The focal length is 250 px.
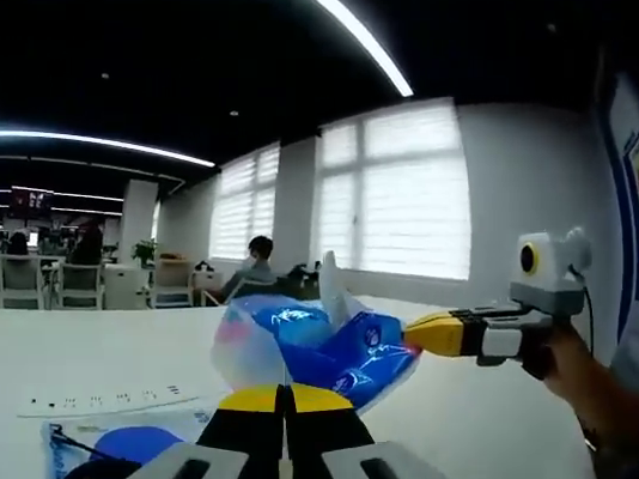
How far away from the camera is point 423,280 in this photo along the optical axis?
6.942 ft

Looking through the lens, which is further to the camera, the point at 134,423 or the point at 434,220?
the point at 434,220

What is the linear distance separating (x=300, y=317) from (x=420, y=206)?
2311mm

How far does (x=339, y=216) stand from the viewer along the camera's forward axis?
109.93 inches

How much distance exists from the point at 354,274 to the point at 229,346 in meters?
2.473

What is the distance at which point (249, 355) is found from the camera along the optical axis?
13.1 cm

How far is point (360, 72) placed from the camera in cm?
216.1

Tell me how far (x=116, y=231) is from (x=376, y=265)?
538.3cm

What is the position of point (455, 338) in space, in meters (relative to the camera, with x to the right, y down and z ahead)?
(0.100, 0.067, 0.154)

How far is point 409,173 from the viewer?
7.642 ft

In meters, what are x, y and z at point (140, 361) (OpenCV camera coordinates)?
(-0.334, 0.223, 0.349)

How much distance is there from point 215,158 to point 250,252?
2890 millimetres

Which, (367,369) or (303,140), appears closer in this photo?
(367,369)

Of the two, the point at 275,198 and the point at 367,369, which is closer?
the point at 367,369

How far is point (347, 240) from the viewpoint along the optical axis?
8.818ft

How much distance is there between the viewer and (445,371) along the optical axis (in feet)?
1.484

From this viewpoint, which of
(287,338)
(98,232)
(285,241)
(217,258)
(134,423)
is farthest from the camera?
(217,258)

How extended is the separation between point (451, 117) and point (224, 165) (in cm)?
405.1

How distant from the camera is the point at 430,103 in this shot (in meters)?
2.229

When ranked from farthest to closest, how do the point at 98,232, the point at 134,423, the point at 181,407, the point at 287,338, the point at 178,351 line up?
the point at 98,232, the point at 178,351, the point at 181,407, the point at 134,423, the point at 287,338

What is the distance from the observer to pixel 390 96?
2504 mm

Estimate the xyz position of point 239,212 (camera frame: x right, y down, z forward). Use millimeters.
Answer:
(-1300, -460, 4030)

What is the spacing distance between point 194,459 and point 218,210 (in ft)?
15.818
